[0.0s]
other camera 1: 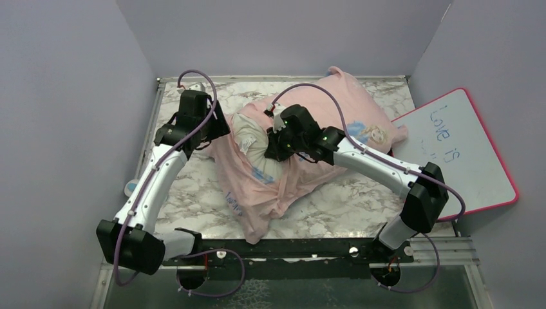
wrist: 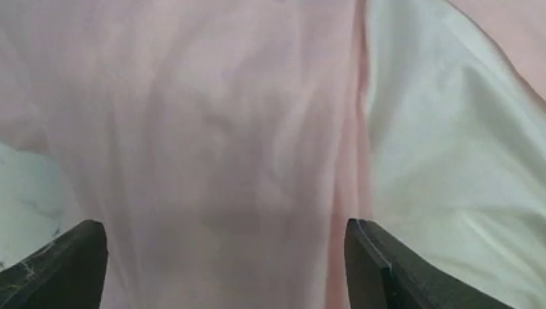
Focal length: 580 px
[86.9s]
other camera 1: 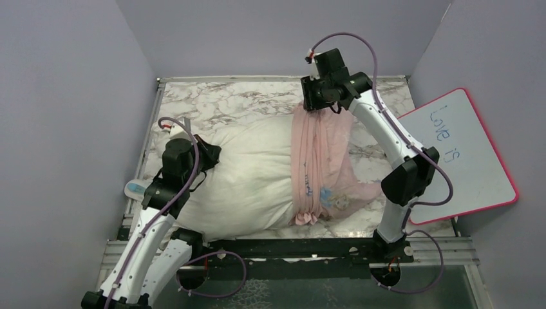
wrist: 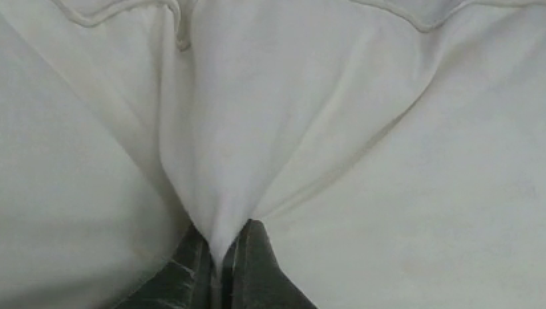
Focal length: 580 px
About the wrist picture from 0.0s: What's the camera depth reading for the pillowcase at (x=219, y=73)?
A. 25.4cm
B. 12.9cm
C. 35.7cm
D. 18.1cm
D.
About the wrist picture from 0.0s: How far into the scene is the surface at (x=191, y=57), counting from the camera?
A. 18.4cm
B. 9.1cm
A.
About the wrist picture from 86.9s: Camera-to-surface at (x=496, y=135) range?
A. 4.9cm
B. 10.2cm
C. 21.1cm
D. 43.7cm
C.
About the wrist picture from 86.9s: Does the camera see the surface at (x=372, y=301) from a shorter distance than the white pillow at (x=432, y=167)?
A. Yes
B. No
A.
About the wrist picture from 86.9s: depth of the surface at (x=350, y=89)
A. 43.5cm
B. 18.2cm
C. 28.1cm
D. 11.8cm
B.
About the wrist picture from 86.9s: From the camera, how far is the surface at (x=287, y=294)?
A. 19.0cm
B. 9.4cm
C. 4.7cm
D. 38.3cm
B.
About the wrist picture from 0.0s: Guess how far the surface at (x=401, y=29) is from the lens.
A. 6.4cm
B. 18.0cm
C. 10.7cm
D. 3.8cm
B.
